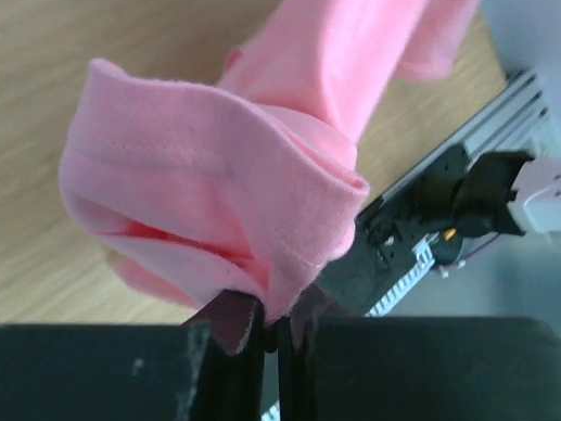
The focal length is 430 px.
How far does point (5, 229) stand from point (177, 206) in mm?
295

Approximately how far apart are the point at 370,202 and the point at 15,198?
0.368 metres

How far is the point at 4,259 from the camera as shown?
341mm

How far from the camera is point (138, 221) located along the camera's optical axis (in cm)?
12.5

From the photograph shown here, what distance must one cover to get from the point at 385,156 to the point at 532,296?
1.249 ft

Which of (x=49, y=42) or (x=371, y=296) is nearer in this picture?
(x=49, y=42)

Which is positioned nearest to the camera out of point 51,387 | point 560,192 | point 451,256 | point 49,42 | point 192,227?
point 51,387

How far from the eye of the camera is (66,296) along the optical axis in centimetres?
36.4

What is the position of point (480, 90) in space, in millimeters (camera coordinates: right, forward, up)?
(289, 608, 174)

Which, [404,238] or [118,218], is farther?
[404,238]

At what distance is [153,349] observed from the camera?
0.033 m

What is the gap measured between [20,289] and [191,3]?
29.6 centimetres

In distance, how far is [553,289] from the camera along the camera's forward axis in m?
0.713

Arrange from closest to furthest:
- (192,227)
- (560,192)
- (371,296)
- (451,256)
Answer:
(192,227) < (560,192) < (371,296) < (451,256)

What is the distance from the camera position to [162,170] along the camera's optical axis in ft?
0.376

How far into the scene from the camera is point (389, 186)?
0.532 meters

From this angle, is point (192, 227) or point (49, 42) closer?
point (192, 227)

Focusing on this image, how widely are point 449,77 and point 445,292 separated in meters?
0.296

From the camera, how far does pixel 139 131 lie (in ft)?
0.364

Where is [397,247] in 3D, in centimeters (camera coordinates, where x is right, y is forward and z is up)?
(14.6, 53.2, -4.7)

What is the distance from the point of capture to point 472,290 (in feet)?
2.016

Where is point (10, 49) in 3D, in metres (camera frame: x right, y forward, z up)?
(-0.215, 0.336, 0.129)

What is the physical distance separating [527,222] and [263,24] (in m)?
0.332
